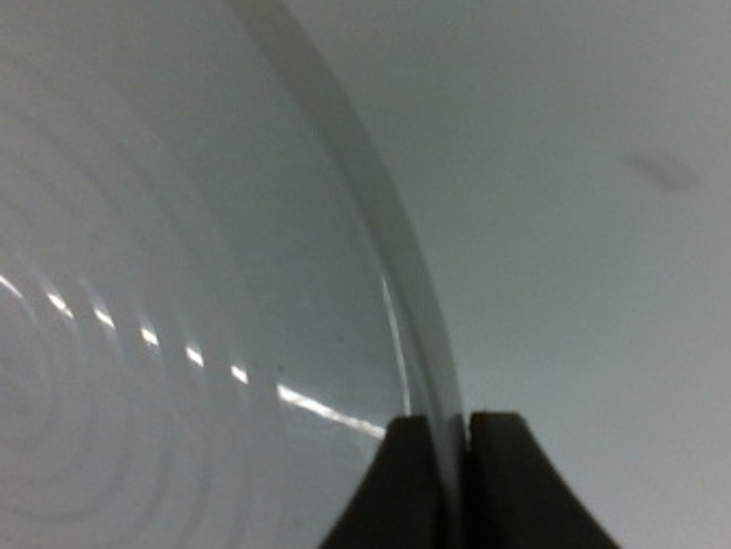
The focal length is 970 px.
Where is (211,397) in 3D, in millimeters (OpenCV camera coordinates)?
(-19, 15, 120)

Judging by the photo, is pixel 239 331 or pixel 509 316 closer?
pixel 239 331

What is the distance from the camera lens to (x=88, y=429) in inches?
4.94

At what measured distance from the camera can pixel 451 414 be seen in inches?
8.46

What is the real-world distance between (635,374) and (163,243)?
0.12 m

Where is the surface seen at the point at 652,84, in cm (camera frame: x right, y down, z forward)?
(5.7, -3.8, 18.9)

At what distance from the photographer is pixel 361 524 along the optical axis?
0.09 metres

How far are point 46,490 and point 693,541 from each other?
0.14m

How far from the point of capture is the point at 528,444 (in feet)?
0.35

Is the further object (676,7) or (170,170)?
(676,7)

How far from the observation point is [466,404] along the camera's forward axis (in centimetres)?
21.4

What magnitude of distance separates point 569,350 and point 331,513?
0.10 m

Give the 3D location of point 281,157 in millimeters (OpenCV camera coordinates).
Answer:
(-10, -13, 112)

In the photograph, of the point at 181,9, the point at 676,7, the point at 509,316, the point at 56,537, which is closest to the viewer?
the point at 181,9

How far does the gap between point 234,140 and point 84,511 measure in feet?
0.18

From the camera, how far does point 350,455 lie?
11.9cm

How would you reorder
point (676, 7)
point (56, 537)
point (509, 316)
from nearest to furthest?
1. point (56, 537)
2. point (676, 7)
3. point (509, 316)

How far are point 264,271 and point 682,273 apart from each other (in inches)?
4.50

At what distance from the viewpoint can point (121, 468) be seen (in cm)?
12.6

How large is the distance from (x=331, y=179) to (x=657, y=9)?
0.07m

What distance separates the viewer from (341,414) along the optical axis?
0.386 feet

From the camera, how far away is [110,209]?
0.12 m

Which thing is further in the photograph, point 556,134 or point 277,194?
point 556,134
